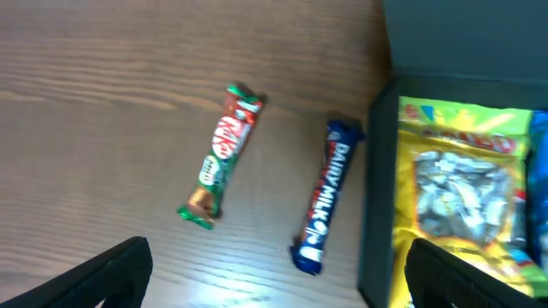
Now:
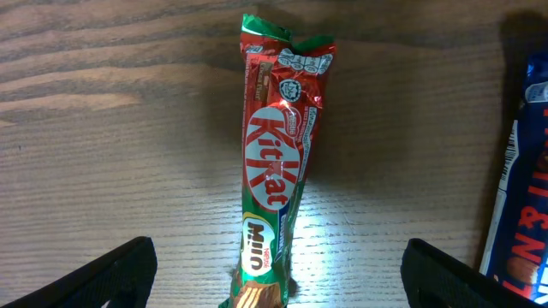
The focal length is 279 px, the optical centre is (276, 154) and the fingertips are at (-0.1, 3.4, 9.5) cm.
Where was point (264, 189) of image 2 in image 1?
[219, 148]
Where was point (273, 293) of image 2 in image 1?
[209, 197]
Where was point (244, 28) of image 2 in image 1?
[228, 89]
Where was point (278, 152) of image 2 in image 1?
[229, 135]
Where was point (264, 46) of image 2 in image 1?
[234, 97]
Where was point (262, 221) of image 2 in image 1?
[213, 159]
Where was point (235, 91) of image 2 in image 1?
[220, 112]
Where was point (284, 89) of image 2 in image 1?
[238, 114]
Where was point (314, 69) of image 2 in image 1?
[251, 109]
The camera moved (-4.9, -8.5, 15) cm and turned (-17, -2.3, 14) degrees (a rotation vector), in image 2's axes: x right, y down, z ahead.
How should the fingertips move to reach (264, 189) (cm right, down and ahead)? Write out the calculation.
Same point in image 1: (219, 148)
Lens distortion: small
Without the rotation = (219, 148) rotated by (17, 2.3, -14) degrees = (218, 77)
Disparity in y = 77 - 189 = -112 px
Pixels from centre = 77 - 154 = -77 px
Depth = (focal length · move down - pixels from centre · move ahead) / disparity = (279 · (-8.5) - (-77) · 15) / (-112) = (-2371.5 - (-1155)) / (-112) = -1216.5 / (-112) = 10.9 cm
Right of the camera = (x - centre x) · depth / focal length = (264 - 276) · 10.9 / 279 = -0.5 cm
Down from the camera = (y - centre y) · depth / focal length = (189 - 154) · 10.9 / 279 = 1.4 cm
Offset = (right, down, depth) - fingertips = (-0.5, 1.4, 10.9) - (-0.1, 3.4, 9.5) = (-0.4, -2.0, 1.4) cm
Would closing now pinch that exact spot? no
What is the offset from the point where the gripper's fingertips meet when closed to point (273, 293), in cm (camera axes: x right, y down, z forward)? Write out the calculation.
Same point in image 1: (209, 197)
Lens distortion: small
Without the rotation = (209, 197) rotated by (17, 2.3, -14) degrees = (223, 128)
Disparity in y = 128 - 293 = -165 px
Pixels from centre = 128 - 154 = -26 px
Depth = (focal length · move down - pixels from centre · move ahead) / disparity = (279 · (-8.5) - (-26) · 15) / (-165) = (-2371.5 - (-390)) / (-165) = -1981.5 / (-165) = 12.0 cm
Right of the camera = (x - centre x) · depth / focal length = (273 - 276) · 12.0 / 279 = -0.1 cm
Down from the camera = (y - centre y) · depth / focal length = (293 - 154) · 12.0 / 279 = 6.0 cm
Offset = (right, down, depth) - fingertips = (-0.1, 6.0, 12.0) - (-0.1, 3.4, 9.5) = (0.0, 2.6, 2.5) cm
Would closing now pinch that exact spot? no
